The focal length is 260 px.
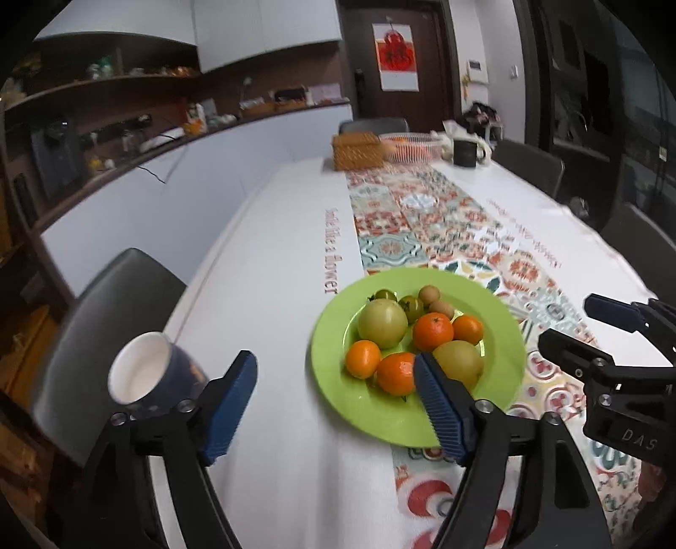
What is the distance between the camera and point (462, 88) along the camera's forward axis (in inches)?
58.60

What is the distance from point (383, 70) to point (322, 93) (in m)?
0.61

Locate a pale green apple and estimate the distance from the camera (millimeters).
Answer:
(383, 323), 232 millimeters

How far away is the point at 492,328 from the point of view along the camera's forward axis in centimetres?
23.6

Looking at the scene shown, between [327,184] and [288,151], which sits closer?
[327,184]

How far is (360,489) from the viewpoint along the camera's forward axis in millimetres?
155

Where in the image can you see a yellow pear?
(460, 363)

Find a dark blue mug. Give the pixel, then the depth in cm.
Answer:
(148, 372), 17.2 cm

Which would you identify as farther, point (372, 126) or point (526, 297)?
point (372, 126)

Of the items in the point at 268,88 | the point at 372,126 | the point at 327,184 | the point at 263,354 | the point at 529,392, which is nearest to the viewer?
the point at 529,392

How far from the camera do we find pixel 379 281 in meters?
0.31

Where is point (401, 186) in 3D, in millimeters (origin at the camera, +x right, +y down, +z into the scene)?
(168, -256, 612)

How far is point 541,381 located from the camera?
0.19 m

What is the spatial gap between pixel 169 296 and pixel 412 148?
80.9 cm

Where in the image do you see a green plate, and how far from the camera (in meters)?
(502, 368), 0.199 meters

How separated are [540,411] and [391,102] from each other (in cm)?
236.5

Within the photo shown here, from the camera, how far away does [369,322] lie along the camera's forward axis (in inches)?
9.29

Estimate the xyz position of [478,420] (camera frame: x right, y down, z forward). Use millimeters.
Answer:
(48, 45, 70)

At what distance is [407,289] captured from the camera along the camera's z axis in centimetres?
30.0

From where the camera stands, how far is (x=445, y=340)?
8.69 inches

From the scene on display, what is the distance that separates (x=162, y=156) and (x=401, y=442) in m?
1.27
